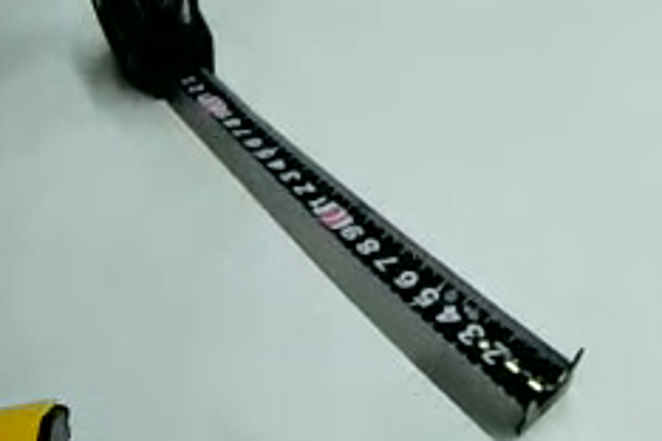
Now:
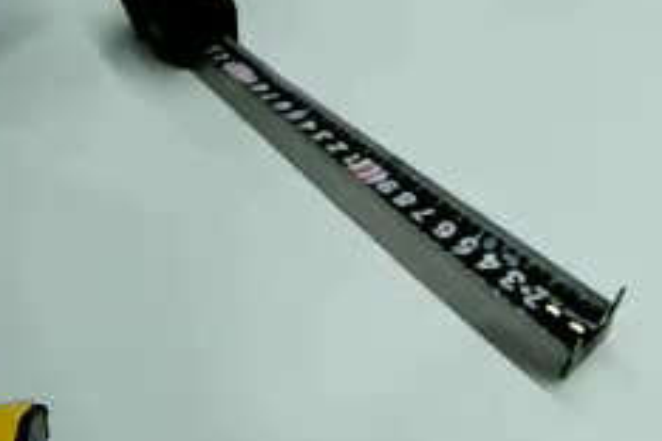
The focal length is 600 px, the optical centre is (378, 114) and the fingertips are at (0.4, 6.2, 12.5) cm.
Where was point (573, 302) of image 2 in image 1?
[532, 358]
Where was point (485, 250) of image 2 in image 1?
[445, 302]
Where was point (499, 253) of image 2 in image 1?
[459, 305]
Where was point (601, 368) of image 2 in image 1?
[557, 425]
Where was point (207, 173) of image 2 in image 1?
[179, 206]
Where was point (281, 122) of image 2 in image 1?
[251, 160]
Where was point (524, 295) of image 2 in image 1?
[483, 350]
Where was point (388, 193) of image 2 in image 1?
[352, 240]
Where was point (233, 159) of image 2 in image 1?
[204, 194]
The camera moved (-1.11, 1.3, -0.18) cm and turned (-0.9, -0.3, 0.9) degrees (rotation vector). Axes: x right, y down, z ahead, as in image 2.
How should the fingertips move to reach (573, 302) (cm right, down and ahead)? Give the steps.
Same point in image 1: (532, 358)
Lens distortion: too large to triangulate
Estimated depth ~ 16.6 cm
Right of the camera ~ 5.8 cm
Down from the camera ~ 5.6 cm
Offset = (right, down, depth) - fingertips = (5.8, 5.6, 16.6) - (0.4, 6.2, 12.5) = (5.4, -0.6, 4.1) cm
Would the fingertips close on that exact spot? no
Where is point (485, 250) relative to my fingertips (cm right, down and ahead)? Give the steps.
Same point in image 1: (445, 302)
Lens distortion: small
Corrected for the turn = (445, 302) rotated by (0.9, 0.3, -0.9) degrees = (451, 291)
Disparity in y = 291 - 250 = 41 px
Pixels from centre = 291 - 114 = 177 px
Depth = (focal length * move down - pixels from centre * move ahead) / disparity = (600 * 1.3 - 177 * (-0.18)) / 41 = (780 - (-31.86)) / 41 = 811.86 / 41 = 19.8 cm
Right of the camera = (x - centre x) * depth / focal length = (485 - 378) * 19.8 / 600 = 3.5 cm
Down from the camera = (y - centre y) * depth / focal length = (250 - 114) * 19.8 / 600 = 4.5 cm
Offset = (right, down, depth) - fingertips = (3.5, 4.5, 19.8) - (0.4, 6.2, 12.5) = (3.1, -1.7, 7.3) cm
Would the fingertips close on that exact spot? no
